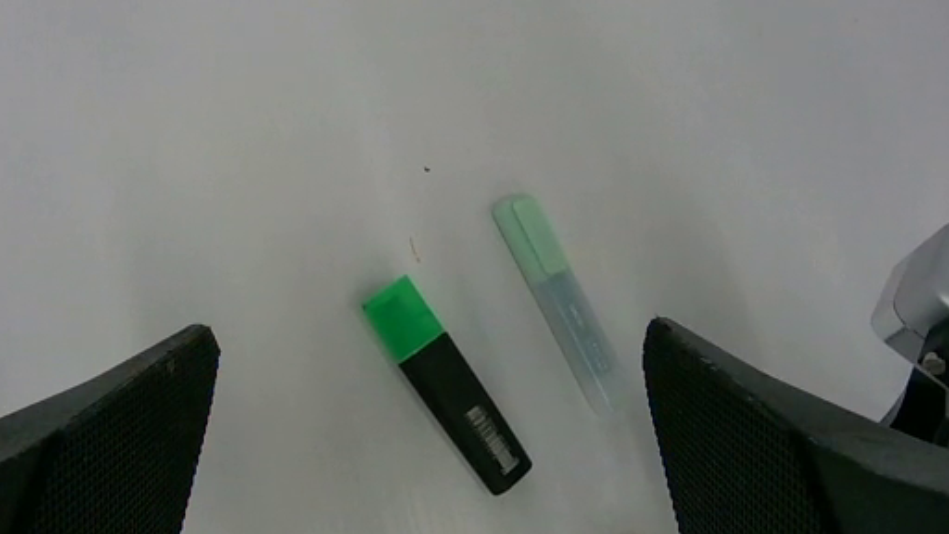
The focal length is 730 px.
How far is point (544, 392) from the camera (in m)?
0.352
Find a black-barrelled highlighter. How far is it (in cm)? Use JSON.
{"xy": [436, 369], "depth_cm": 32.2}
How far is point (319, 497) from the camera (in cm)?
30.2
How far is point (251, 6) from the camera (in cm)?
37.2
